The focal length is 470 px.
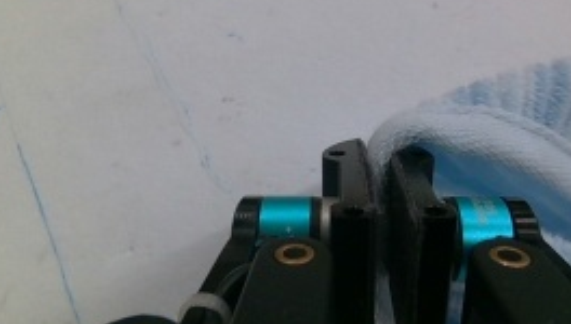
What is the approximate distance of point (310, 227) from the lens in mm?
84

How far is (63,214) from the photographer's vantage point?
0.516 ft

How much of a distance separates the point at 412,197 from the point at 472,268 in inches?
0.71

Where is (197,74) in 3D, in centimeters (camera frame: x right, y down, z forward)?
(-3.4, -3.5, 19.1)

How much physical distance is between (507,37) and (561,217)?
11.3 centimetres

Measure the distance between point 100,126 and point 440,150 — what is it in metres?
0.12

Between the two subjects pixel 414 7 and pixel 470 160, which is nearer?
pixel 470 160

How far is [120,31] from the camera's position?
20.2cm

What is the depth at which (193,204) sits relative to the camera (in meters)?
0.16

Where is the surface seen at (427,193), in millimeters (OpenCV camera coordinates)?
(26, 6, 84)

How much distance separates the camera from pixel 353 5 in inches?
8.55

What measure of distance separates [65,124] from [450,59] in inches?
6.17

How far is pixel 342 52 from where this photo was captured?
200 mm

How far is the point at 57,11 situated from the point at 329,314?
0.646 feet

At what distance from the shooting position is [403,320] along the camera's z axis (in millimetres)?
86

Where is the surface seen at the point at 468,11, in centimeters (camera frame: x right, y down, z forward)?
(8.8, -7.2, 21.8)

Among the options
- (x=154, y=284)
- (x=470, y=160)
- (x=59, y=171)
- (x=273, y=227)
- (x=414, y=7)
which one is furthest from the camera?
(x=414, y=7)

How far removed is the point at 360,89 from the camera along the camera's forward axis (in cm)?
19.0

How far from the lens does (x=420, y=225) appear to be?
3.02 inches

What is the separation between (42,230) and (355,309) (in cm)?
11.5

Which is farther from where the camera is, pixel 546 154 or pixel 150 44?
pixel 150 44

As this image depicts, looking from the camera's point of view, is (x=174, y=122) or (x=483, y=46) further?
(x=483, y=46)

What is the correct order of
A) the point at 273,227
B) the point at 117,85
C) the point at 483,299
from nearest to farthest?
the point at 483,299 → the point at 273,227 → the point at 117,85
